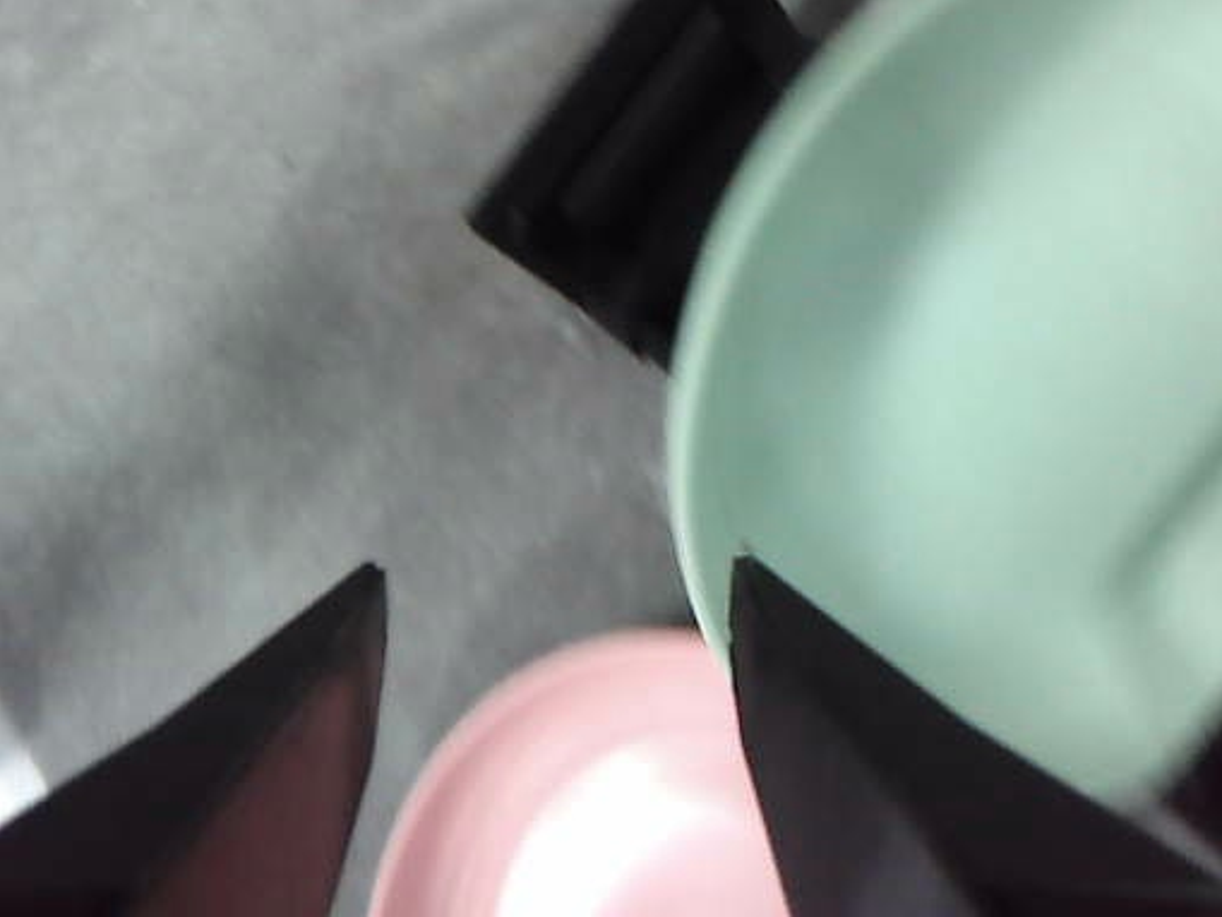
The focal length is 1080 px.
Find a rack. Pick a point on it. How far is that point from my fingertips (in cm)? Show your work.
Where the fingertips would meet: at (560, 597), depth ~ 12.3 cm
Rack: at (639, 162), depth ~ 33.0 cm
Forward = object depth - fingertip depth = 33.0 - 12.3 = 20.7 cm
Right of the fingertips ~ 2.6 cm
Down from the fingertips ~ -8.3 cm
Total distance = sqrt(forward**2 + right**2 + down**2) = sqrt(20.7**2 + 2.6**2 + (-8.3)**2) = 22.5 cm
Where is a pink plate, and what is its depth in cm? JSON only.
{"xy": [584, 795], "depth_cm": 33.6}
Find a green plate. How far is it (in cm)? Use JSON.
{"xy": [990, 342], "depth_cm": 24.6}
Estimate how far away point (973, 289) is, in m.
0.24
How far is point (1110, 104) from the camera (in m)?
0.23
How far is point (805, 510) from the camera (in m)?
0.24
